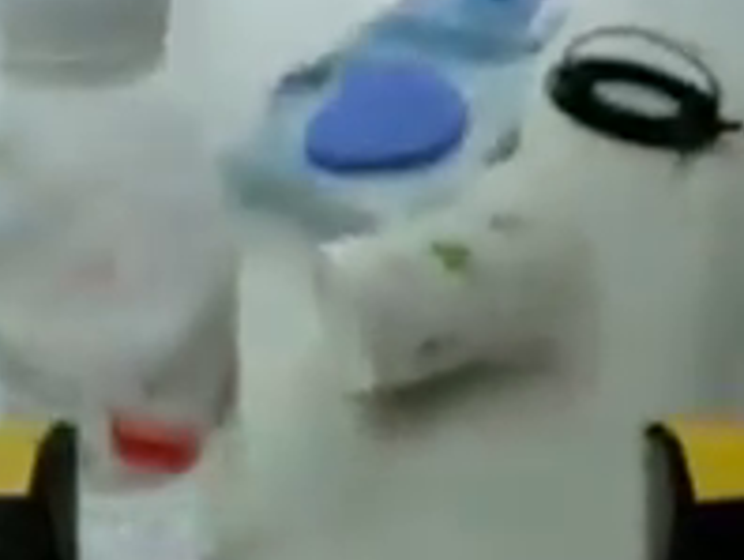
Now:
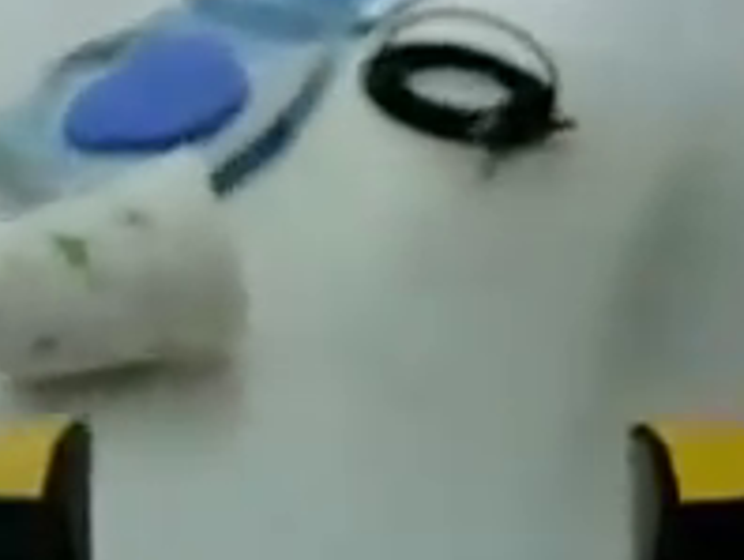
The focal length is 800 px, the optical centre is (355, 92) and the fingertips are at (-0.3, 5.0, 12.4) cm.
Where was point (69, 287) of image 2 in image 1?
[449, 292]
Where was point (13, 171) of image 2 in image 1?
[281, 193]
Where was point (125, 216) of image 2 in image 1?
[490, 221]
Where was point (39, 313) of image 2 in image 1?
[422, 318]
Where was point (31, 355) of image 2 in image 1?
[416, 359]
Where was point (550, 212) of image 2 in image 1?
[735, 210]
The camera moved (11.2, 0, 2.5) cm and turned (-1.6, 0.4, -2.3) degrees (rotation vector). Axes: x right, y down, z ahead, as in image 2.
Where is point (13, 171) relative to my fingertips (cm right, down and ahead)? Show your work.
Same point in image 1: (281, 193)
Lens distortion: too large to triangulate
Depth by eye ≈ 31.6 cm
Right of the camera ≈ -14.5 cm
Down from the camera ≈ 3.3 cm
From the fingertips = (right, down, depth) − fingertips = (-14.5, 3.3, 31.6) − (-0.3, 5.0, 12.4) = (-14.2, -1.7, 19.2) cm
If I closed now, would that point be between the fingertips? no
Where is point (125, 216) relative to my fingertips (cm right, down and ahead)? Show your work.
Same point in image 1: (490, 221)
Lens distortion: small
With the camera's turn undone = (490, 221) rotated by (1.6, -0.4, 2.3) degrees = (479, 203)
Disparity in x = 479 − 125 = 354 px
Pixels from centre = 479 − 355 = 124 px
Depth = (focal length × move right − pixels from centre × move ahead) ÷ disparity = (800 × 11.2 − 124 × 2.5) ÷ 354 = (8960 − 310) ÷ 354 = 8650 ÷ 354 = 24.4 cm
Right of the camera ≈ -7.3 cm
Down from the camera ≈ 3.9 cm
From the fingertips = (right, down, depth) − fingertips = (-7.3, 3.9, 24.4) − (-0.3, 5.0, 12.4) = (-7.0, -1.1, 12.0) cm
If I closed now, would that point be between the fingertips? no
